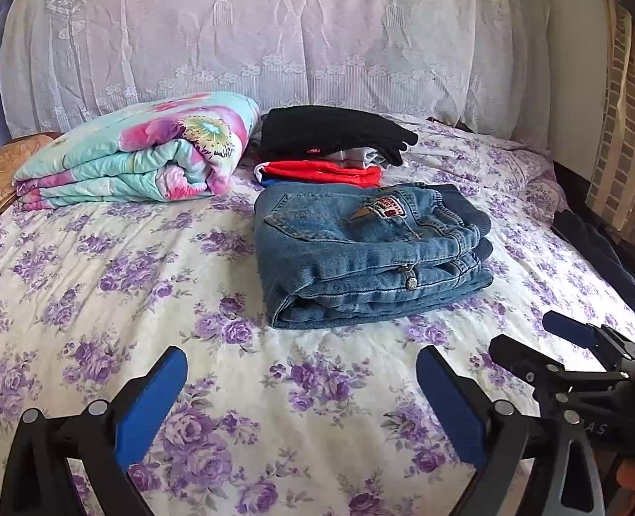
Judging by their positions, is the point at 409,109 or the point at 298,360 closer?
the point at 298,360

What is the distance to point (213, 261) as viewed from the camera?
0.761 feet

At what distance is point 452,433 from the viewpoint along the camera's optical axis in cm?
7.2

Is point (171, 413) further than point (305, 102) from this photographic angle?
No

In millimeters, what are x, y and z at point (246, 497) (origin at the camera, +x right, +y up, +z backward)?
(-32, -113, -93)

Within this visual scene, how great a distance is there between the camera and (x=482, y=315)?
233 millimetres

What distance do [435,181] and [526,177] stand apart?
1.199 feet

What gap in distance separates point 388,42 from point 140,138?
2.070 ft

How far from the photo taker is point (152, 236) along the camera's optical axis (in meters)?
0.251

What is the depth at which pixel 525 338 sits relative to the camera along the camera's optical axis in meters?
0.208

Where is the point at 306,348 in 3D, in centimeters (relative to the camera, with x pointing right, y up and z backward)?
(-0.7, -6.1, -18.3)

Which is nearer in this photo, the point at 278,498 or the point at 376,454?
the point at 278,498

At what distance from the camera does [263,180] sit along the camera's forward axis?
42.0 centimetres

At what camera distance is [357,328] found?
205mm

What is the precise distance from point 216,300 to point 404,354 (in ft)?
0.473

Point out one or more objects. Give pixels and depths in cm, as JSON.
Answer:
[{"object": "floral bedspread", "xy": [76, 291], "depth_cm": 17.6}, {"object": "rolled floral quilt", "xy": [144, 154], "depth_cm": 30.4}, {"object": "jeans", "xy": [372, 255], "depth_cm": 19.4}, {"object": "black garment", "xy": [330, 130], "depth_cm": 45.6}, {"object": "red garment", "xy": [326, 173], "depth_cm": 44.1}]

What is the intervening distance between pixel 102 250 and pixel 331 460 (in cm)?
28.1

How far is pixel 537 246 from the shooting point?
0.402m
